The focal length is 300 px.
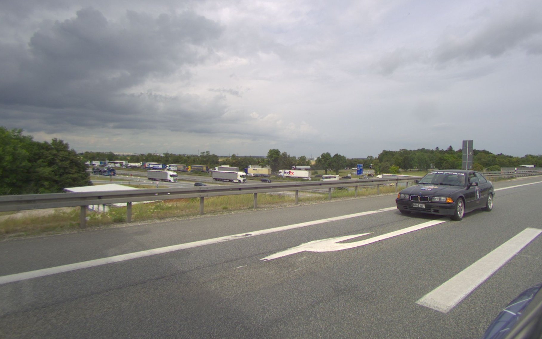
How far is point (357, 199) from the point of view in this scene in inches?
476

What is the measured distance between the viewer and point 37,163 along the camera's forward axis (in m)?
72.7

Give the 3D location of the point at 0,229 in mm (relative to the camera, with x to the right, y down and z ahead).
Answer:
(-6499, 1380, 7243)

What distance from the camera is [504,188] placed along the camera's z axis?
1858 centimetres

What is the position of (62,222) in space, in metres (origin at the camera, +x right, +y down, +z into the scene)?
(-5.70, 1.38, 8.22)

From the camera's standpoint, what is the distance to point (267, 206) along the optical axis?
10.4 metres

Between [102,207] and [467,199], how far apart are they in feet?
37.7

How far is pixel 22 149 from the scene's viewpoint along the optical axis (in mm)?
67440

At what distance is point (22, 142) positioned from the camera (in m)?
72.2

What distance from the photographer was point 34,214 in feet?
29.5

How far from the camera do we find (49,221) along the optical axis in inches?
342

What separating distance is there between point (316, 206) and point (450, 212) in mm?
3891

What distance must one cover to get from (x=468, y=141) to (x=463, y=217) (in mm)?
23259

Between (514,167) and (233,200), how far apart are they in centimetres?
4265

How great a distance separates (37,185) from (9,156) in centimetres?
959

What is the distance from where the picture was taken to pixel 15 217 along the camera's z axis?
881cm

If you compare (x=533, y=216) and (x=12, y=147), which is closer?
(x=533, y=216)

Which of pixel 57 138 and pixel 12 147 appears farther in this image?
pixel 57 138

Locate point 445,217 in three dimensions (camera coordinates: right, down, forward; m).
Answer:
(4.82, 1.28, 8.22)

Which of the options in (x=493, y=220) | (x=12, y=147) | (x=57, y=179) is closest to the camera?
(x=493, y=220)

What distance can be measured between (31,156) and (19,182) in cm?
802

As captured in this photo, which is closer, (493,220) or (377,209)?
(493,220)

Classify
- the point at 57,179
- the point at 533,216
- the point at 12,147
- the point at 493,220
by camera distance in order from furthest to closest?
the point at 57,179
the point at 12,147
the point at 533,216
the point at 493,220
